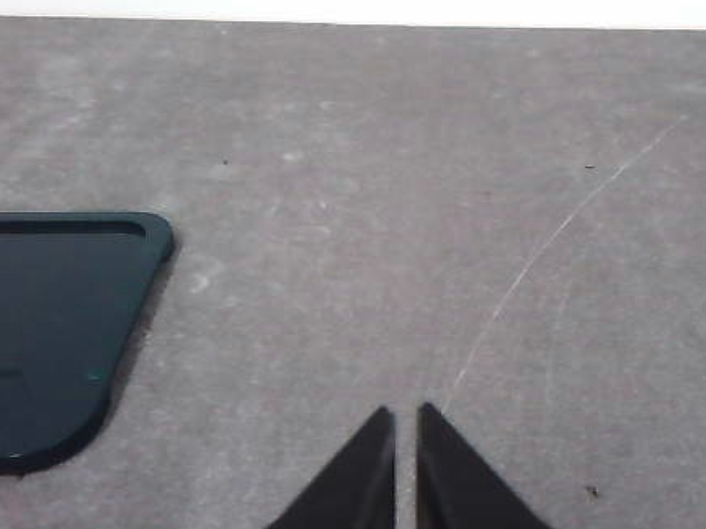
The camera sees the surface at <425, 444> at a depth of 11 cm.
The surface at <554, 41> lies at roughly 66 cm from the camera.
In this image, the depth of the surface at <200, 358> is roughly 31 cm.
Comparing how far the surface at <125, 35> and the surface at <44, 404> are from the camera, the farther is the surface at <125, 35>.
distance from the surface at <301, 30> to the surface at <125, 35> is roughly 15 cm
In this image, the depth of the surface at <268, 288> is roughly 35 cm.
